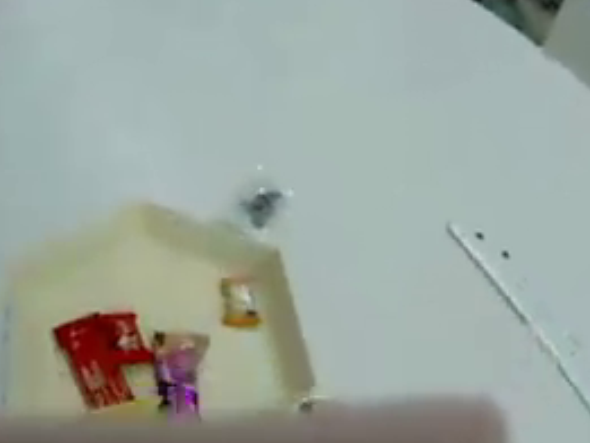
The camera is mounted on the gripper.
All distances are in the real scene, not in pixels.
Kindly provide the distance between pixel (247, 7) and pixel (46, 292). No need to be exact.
Approximately 55 centimetres.
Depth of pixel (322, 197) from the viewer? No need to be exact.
That's 45 centimetres.
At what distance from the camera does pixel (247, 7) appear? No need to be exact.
Approximately 69 centimetres.
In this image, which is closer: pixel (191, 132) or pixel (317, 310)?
It's pixel (317, 310).
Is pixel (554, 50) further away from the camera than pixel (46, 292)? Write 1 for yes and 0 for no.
1
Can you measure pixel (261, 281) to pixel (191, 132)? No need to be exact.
20 centimetres
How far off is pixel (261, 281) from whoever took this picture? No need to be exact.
The depth is 35 centimetres.
